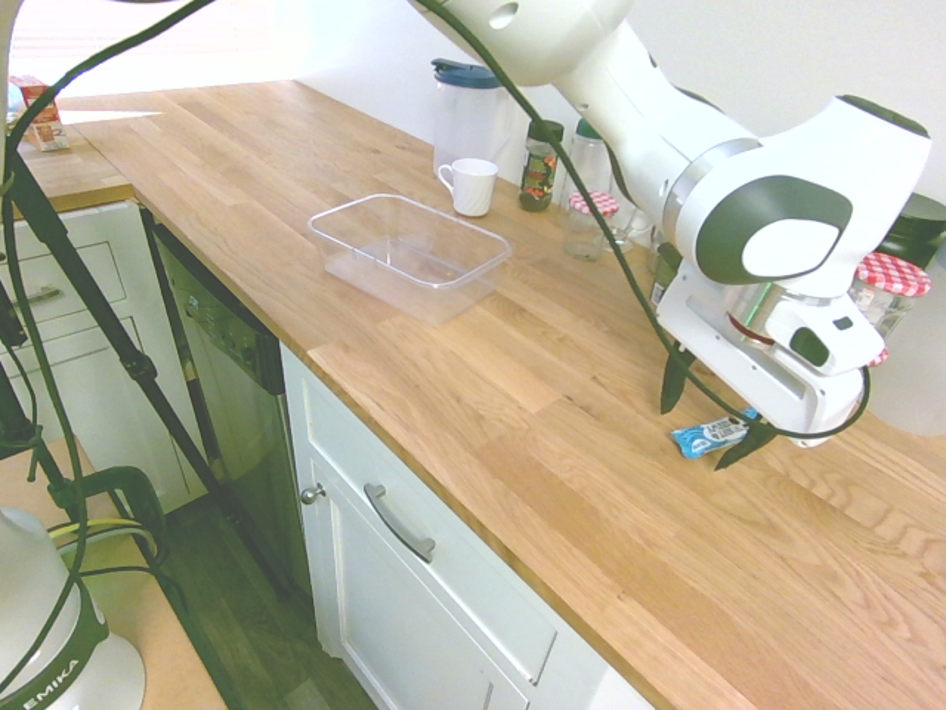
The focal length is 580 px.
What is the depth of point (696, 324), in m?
0.562
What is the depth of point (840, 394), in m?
0.452
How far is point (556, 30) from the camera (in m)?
0.259
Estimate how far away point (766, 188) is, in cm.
36.5
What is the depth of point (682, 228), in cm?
40.7
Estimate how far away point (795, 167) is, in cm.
37.2
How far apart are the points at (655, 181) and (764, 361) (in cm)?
19.6
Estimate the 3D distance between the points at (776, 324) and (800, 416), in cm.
8.5
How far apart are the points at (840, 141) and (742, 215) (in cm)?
8.4
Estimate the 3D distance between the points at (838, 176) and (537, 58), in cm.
23.7
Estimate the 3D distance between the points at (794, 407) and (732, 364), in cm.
6.6
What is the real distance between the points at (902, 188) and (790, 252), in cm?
9.0
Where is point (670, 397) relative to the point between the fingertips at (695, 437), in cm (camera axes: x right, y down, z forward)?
-2.5, -4.3, 0.5
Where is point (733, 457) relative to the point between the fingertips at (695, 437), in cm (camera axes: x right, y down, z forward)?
1.7, 1.3, -5.3
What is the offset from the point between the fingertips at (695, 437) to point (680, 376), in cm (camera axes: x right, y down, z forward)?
-2.1, -6.6, -1.5
